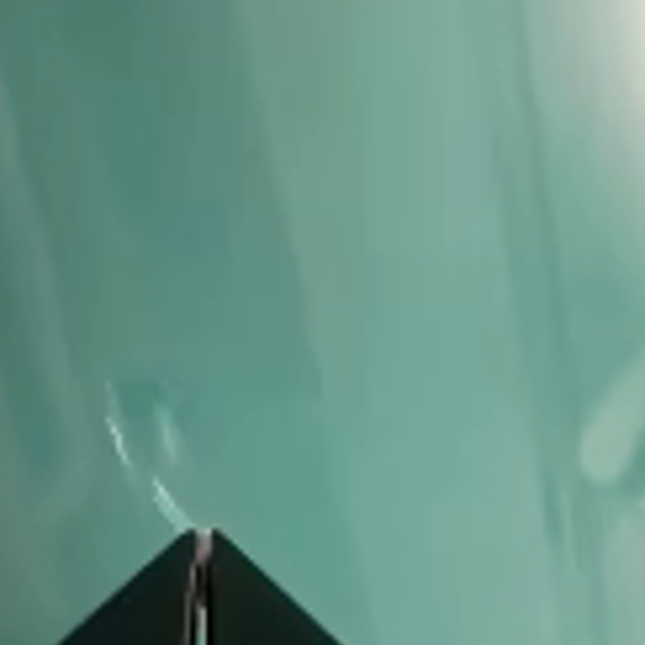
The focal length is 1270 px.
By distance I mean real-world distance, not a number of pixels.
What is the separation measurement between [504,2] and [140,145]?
9.8cm

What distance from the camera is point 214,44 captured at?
0.304m

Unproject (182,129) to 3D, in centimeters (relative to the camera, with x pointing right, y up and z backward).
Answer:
(-3.4, 4.7, -30.8)

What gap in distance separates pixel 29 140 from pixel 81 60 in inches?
0.89

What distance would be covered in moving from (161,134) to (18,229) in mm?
42

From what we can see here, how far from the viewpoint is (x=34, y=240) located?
30.7cm

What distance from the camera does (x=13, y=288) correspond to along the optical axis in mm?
309

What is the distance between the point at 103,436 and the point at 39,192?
0.066 metres

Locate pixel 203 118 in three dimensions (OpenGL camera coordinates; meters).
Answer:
(-0.029, 0.049, -0.308)

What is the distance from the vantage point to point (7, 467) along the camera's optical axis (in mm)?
322

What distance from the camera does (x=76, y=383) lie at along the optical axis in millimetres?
320

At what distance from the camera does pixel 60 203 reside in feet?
1.002

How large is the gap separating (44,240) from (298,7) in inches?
3.27

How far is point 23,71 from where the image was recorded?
0.967 ft

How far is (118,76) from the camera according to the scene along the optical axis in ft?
0.983

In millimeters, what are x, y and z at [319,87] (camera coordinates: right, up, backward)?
(-1, 58, -316)

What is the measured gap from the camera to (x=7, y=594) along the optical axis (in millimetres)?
331

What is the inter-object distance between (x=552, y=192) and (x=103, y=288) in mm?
121
